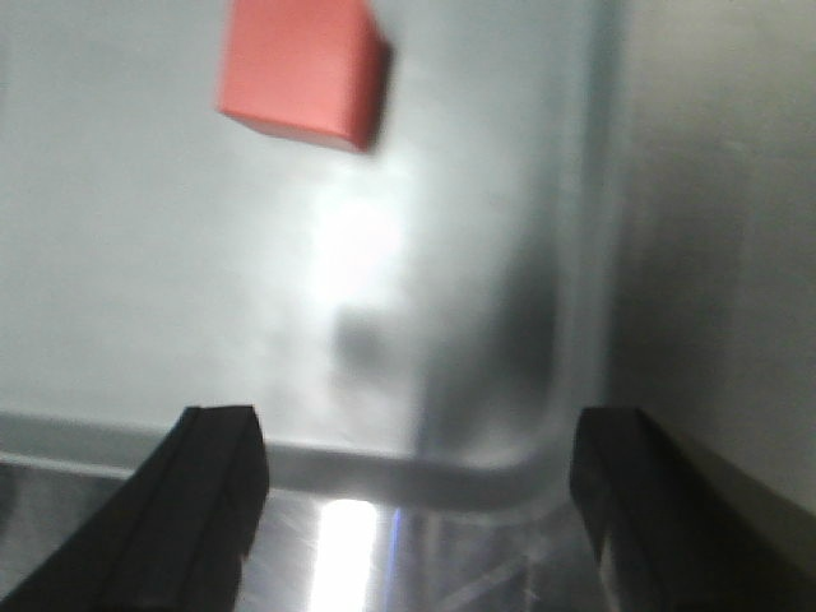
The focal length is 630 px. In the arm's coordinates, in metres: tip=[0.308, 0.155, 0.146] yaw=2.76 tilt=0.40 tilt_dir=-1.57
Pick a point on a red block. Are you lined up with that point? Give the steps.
Red block: pixel (304, 60)
Going straight down, the gripper lands at: (443, 378)
Error right in the image ~ -0.036 m
Error up in the image ~ 0.089 m
Image right, in the arm's axes = (cos(yaw), sin(yaw)) = (cos(2.76), sin(2.76)) = (-0.928, 0.372)
Image up, in the arm's axes = (-sin(yaw), cos(yaw)) = (-0.372, -0.928)
Move = error right * image right + error up * image up = -0.036 * (-0.928, 0.372) + 0.089 * (-0.372, -0.928) = (0.000, -0.096) m
New position = tip + move = (0.308, 0.155) + (0.000, -0.096) = (0.308, 0.059) m
Length of the move = sqrt(0.000**2 + (-0.096)**2) = 0.096 m
Lined up (within 0.02 m)? 0.096 >= 0.02, so no
